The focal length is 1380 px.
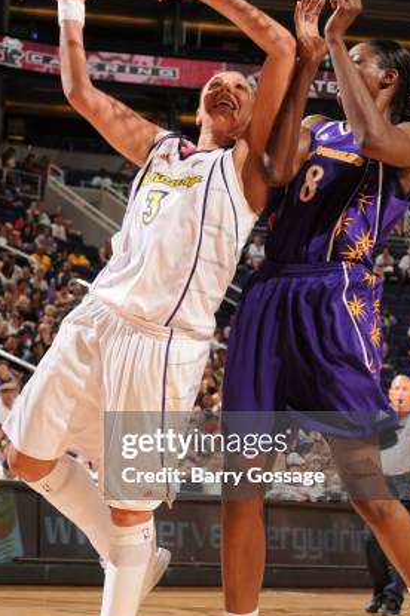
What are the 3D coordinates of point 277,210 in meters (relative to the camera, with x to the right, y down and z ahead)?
(0.25, -0.34, 4.76)

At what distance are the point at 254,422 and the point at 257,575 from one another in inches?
21.1

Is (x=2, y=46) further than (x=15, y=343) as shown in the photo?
Yes

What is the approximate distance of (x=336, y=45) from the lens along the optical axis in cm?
446

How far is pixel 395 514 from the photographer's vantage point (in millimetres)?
4556

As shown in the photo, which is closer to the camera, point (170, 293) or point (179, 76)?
point (170, 293)

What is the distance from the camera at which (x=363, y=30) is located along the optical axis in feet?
125

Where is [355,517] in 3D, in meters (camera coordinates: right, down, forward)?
(1.60, 2.23, 14.76)

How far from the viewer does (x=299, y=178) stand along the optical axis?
4.71 meters

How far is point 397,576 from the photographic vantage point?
11026 millimetres

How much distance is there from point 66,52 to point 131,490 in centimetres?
153

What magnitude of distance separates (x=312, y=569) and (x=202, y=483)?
5.89 ft

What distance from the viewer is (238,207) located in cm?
453

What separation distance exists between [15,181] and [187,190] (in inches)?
986

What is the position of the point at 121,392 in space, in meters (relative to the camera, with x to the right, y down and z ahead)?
(-0.27, 0.27, 4.42)

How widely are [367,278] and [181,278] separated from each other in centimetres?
67

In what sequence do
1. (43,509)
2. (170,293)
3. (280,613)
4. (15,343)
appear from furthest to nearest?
1. (15,343)
2. (43,509)
3. (280,613)
4. (170,293)

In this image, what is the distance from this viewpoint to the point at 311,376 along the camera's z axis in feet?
14.9

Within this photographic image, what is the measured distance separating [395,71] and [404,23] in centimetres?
3374

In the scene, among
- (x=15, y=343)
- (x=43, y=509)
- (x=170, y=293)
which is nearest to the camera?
(x=170, y=293)

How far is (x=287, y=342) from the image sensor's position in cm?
457

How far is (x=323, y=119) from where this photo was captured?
500 centimetres

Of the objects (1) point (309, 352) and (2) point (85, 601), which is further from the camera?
(2) point (85, 601)
